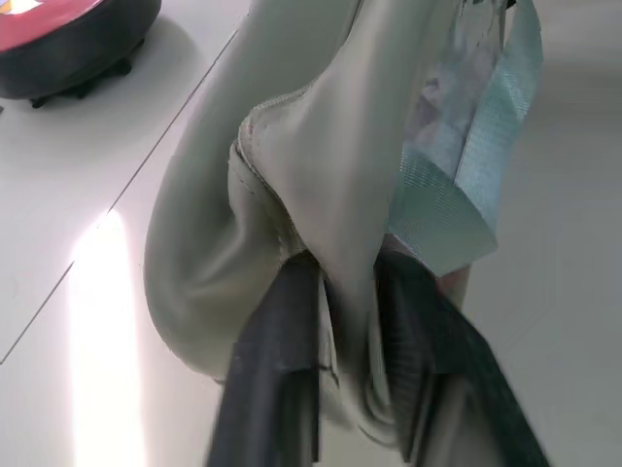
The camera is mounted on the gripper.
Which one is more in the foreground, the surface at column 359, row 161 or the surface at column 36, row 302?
the surface at column 359, row 161
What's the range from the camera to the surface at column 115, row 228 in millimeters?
287 mm
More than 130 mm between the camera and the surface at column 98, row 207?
yes
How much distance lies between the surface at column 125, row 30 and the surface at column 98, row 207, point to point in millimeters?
172 mm
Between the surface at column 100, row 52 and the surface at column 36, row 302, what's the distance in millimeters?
224 mm
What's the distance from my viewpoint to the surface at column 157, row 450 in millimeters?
198 mm
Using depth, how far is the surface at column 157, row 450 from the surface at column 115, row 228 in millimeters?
162 mm
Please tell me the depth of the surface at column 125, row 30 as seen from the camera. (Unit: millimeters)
347 mm
